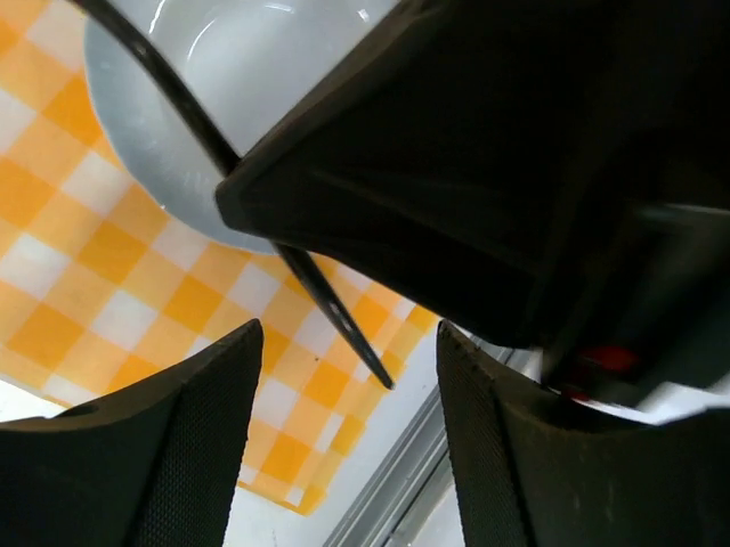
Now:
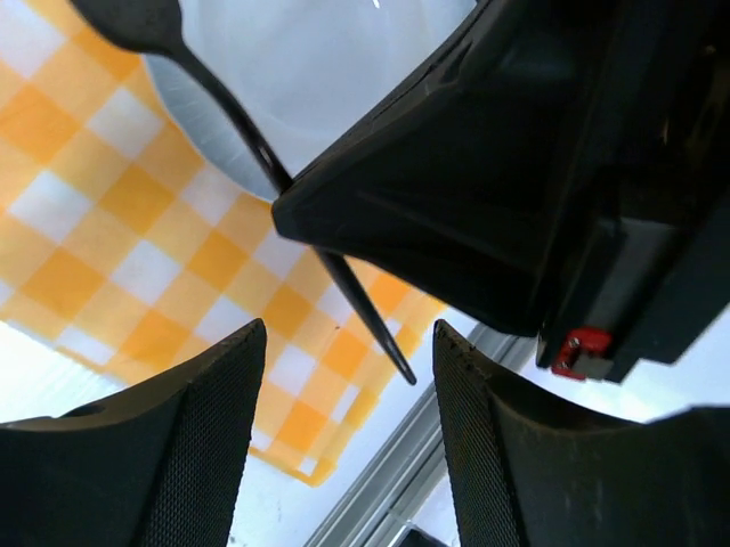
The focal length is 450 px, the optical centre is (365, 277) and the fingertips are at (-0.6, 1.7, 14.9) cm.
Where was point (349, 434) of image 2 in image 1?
[337, 462]
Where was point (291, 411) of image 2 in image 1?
[275, 444]
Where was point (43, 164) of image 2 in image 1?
[23, 228]
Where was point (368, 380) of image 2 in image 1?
[353, 407]
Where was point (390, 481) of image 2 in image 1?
[390, 504]
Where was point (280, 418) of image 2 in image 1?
[264, 451]
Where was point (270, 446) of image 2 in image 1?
[256, 478]
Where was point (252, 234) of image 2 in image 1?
[225, 276]
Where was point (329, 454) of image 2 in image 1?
[317, 483]
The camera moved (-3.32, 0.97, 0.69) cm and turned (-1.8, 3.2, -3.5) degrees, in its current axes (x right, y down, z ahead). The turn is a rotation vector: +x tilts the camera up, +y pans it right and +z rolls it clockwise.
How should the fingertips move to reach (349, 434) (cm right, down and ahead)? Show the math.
In image 1: (337, 462)
Lens distortion: small
Corrected for the turn = (337, 462) rotated by (1.8, -3.2, 3.5) degrees = (301, 444)
Shift in x = 301 - 349 = -48 px
Pixels from centre = 301 - 365 = -64 px
Depth = (focal length * move right - pixels from centre * move ahead) / shift = (450 * (-3.32) - (-64) * 0.69) / (-48) = (-1494 - (-44.16)) / (-48) = -1449.84 / (-48) = 30.2 cm
Right of the camera = (x - centre x) * depth / focal length = (349 - 365) * 30.2 / 450 = -1.1 cm
Down from the camera = (y - centre y) * depth / focal length = (434 - 277) * 30.2 / 450 = 10.5 cm
Offset = (right, down, depth) - fingertips = (-1.1, 10.5, 30.2) - (-0.6, 1.7, 14.9) = (-0.5, 8.8, 15.3) cm
Between the fingers? no
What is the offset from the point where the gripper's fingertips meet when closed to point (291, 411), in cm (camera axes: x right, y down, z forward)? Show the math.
In image 1: (275, 444)
Lens distortion: small
Corrected for the turn = (275, 444) rotated by (1.8, -3.2, 3.5) degrees = (240, 424)
Shift in x = 240 - 291 = -51 px
Pixels from centre = 240 - 365 = -125 px
Depth = (focal length * move right - pixels from centre * move ahead) / shift = (450 * (-3.32) - (-125) * 0.69) / (-51) = (-1494 - (-86.25)) / (-51) = -1407.75 / (-51) = 27.6 cm
Right of the camera = (x - centre x) * depth / focal length = (291 - 365) * 27.6 / 450 = -4.5 cm
Down from the camera = (y - centre y) * depth / focal length = (411 - 277) * 27.6 / 450 = 8.2 cm
Offset = (right, down, depth) - fingertips = (-4.5, 8.2, 27.6) - (-0.6, 1.7, 14.9) = (-3.9, 6.5, 12.7) cm
Between the fingers? no
